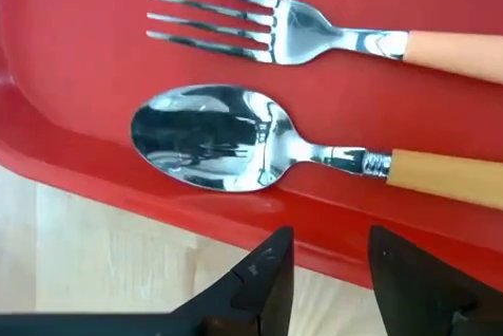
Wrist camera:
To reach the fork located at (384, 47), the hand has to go right.
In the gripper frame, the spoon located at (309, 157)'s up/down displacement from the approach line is 2 centimetres up.
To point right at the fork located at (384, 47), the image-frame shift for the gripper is up.
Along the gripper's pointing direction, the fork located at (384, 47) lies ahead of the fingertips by 4 centimetres.
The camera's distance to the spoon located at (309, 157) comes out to 14 centimetres.
